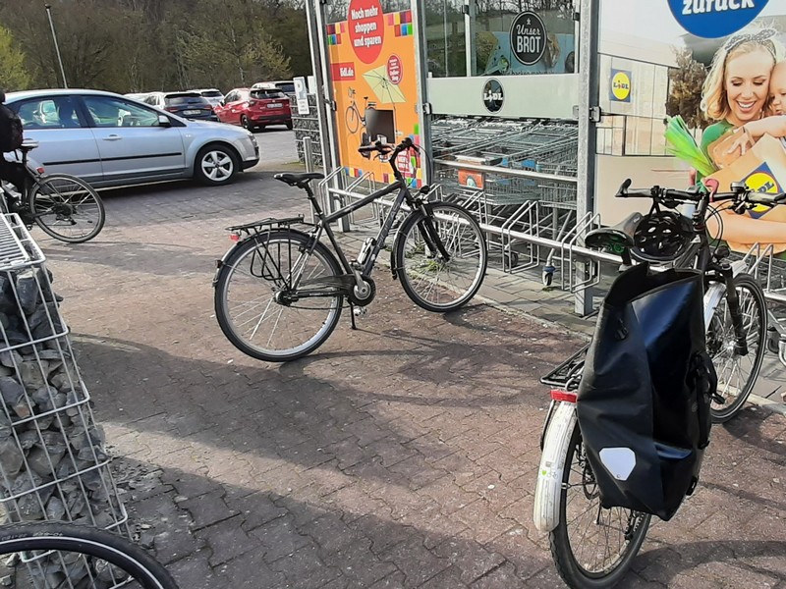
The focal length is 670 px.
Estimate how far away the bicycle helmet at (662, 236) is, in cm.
256.6
